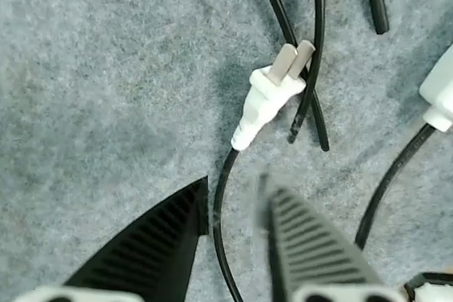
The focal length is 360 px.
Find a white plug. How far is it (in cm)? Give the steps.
Location: (276, 82)
Edges: (251, 75), (283, 106)
Size in the image = √((283 - 251)² + (106 - 75)²) = 45 px
Real size ≈ 1.7 cm
Depth = focal length · real size / size in the image = 360 · 1.7 / 45 = 13.6 cm
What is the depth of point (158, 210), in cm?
11.0
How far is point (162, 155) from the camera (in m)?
0.16
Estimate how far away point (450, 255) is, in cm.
22.2
